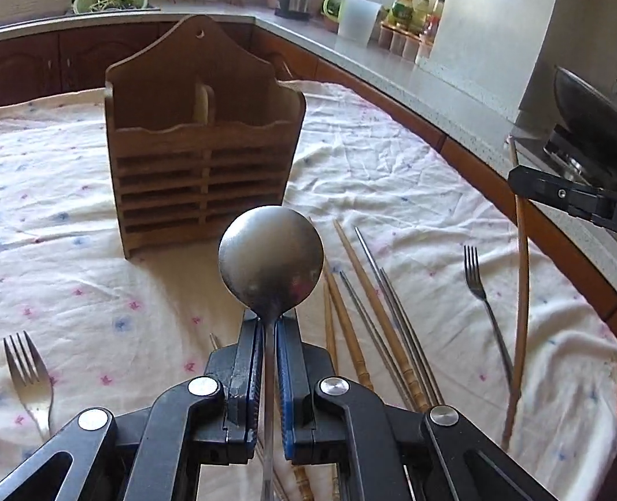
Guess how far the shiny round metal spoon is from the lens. I'd estimate 4.2 in.
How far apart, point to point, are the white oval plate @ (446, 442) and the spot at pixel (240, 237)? There isn't a white oval plate in this view.
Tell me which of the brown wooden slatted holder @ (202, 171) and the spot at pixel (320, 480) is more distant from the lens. Farther: the brown wooden slatted holder @ (202, 171)
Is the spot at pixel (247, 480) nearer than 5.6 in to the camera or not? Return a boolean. false
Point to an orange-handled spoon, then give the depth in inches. I'd need a view that shows the orange-handled spoon, and this one doesn't.
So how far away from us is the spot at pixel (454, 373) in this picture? It's roughly 10.7 in from the lens.
